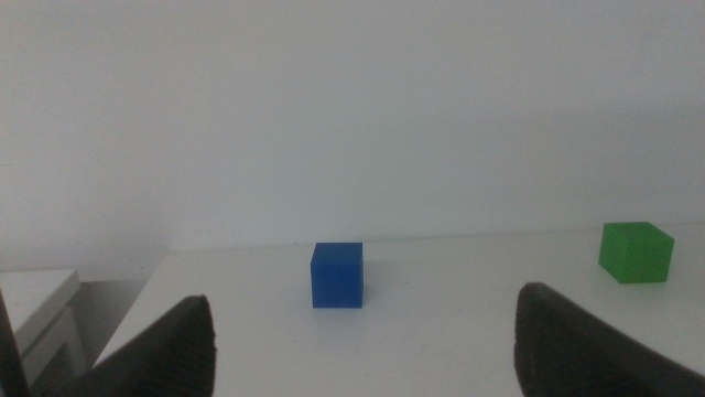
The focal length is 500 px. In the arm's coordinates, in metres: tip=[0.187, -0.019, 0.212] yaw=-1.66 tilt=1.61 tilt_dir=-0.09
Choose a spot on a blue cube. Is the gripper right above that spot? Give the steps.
Blue cube: at (337, 275)
Spot straight below the gripper: below the picture
Error right in the picture ≈ -0.021 m
Error up in the picture ≈ 0.349 m
Picture right, in the arm's axes = (cos(yaw), sin(yaw)) = (cos(-1.66), sin(-1.66)) = (-0.089, -0.996)
Picture up, in the arm's axes = (-sin(yaw), cos(yaw)) = (0.996, -0.089)
Move = error right · picture right + error up · picture up = -0.021 · (-0.089, -0.996) + 0.349 · (0.996, -0.089) = (0.349, -0.010) m
Target = tip + move = (0.187, -0.019) + (0.349, -0.010) = (0.536, -0.029) m
Length of the move = √(0.349² + (-0.010)²) = 0.349 m
Lined up (within 0.02 m)? 0.349 ≥ 0.02, so no
